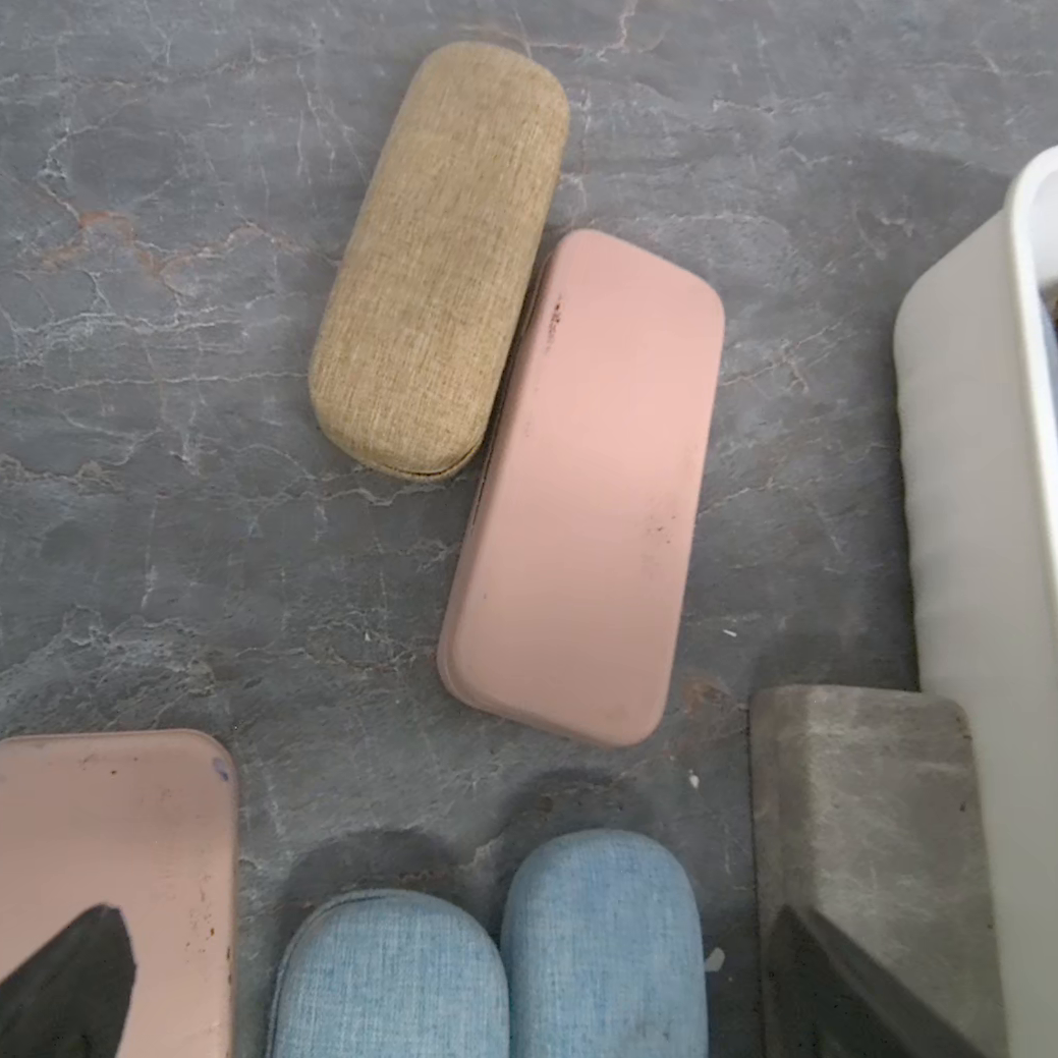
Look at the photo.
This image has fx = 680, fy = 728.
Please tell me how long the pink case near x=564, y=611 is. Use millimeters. 161 millimeters
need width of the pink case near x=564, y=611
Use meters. 0.070 meters
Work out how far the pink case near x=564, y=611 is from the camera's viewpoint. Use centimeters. 20.8 centimeters
